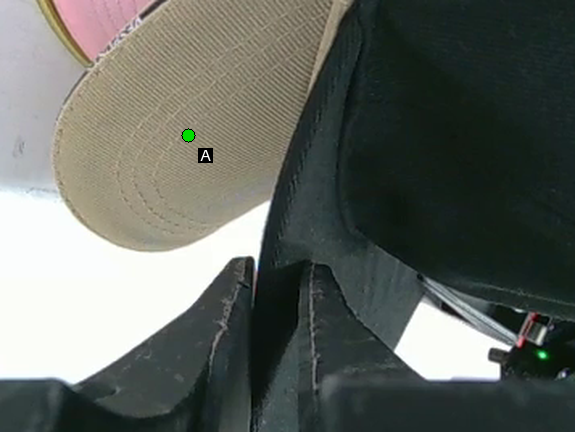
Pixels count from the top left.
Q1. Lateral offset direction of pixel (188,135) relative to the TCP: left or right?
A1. left

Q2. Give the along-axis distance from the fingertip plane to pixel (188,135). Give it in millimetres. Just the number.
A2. 22

